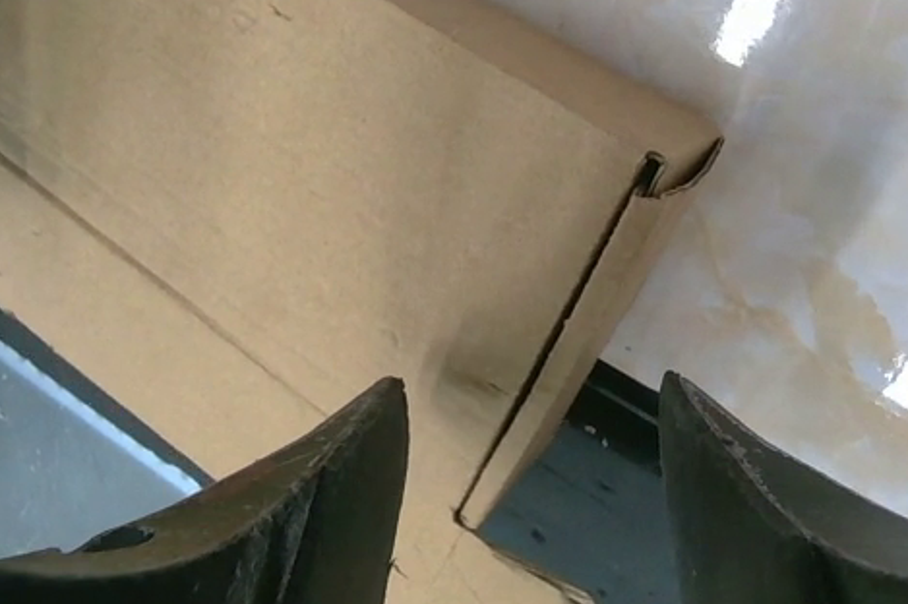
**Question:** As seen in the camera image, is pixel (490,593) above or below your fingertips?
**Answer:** below

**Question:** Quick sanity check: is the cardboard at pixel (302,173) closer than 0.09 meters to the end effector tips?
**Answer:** yes

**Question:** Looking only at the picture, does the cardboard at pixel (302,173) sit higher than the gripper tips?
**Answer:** yes

